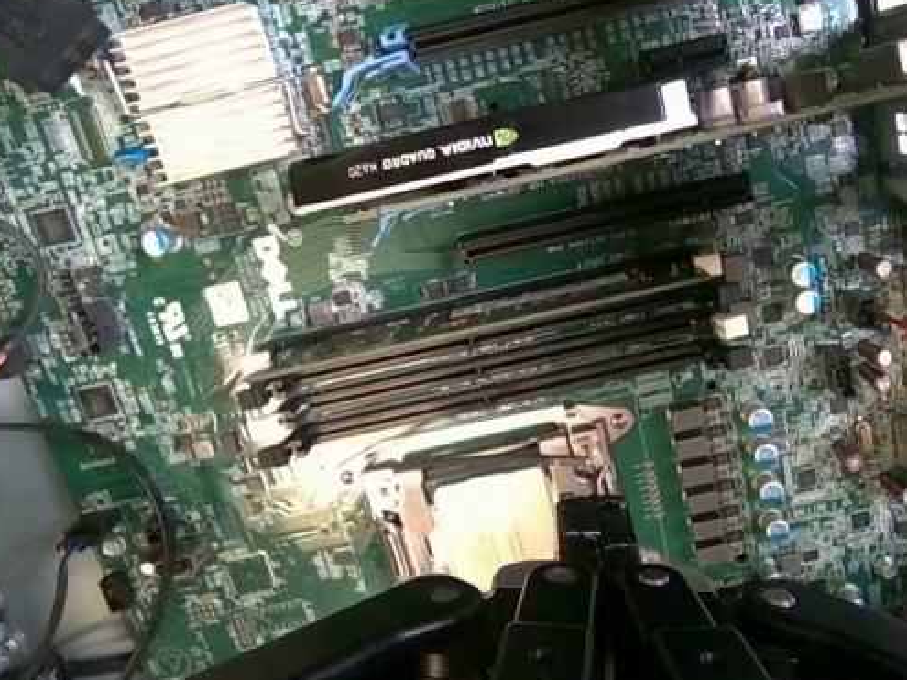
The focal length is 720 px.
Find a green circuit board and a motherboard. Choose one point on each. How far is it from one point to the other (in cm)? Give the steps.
Green circuit board: pixel (290, 554), depth ≈ 25.2 cm
Motherboard: pixel (363, 296), depth ≈ 23.0 cm
Gap in the image plane ≈ 9.6 cm
Depth gap = 25.2 - 23.0 = 2.2 cm
Straight-line distance = sqrt(gap in the image plane^2 + depth gap^2) = sqrt(9.6^2 + 2.2^2) = 9.8 cm
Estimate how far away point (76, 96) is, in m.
0.214
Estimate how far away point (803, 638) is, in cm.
9.2
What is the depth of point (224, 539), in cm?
25.0
